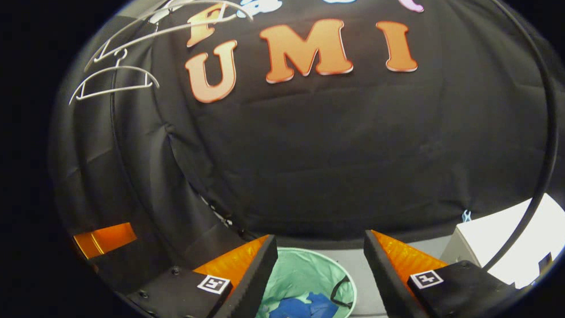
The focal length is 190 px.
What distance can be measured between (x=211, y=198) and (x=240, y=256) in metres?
1.094

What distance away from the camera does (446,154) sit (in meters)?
0.669

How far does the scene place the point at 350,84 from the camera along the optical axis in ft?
2.182

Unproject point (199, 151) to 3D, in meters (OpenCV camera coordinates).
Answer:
(-0.483, -0.050, 0.988)

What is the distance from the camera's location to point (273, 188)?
93.9 centimetres

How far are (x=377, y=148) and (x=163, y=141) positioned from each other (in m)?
1.203

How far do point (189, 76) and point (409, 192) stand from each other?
1.382m

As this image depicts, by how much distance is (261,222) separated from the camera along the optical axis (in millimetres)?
1067

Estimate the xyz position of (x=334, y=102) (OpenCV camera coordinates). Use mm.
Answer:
(209, -272, 708)

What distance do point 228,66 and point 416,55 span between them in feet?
2.845

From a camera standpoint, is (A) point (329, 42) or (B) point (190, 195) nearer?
(A) point (329, 42)

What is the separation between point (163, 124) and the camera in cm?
94.9

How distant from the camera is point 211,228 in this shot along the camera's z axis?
115.7cm

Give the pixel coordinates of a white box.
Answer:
(520, 241)

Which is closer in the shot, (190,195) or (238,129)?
(238,129)

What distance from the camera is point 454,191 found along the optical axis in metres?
0.724

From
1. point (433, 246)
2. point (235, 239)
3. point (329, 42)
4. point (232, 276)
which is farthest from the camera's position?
point (235, 239)

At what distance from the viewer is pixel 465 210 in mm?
745
